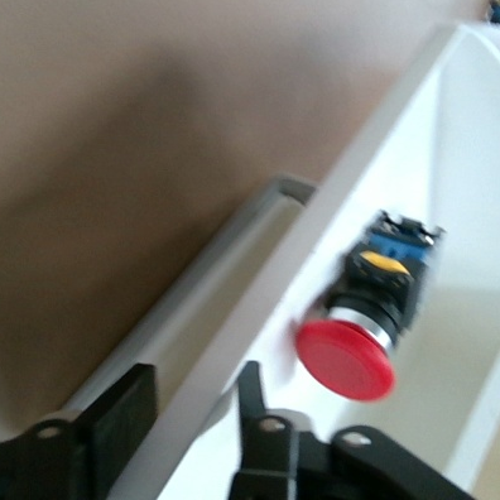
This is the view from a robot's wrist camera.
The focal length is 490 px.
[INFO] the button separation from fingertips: 0.07 metres
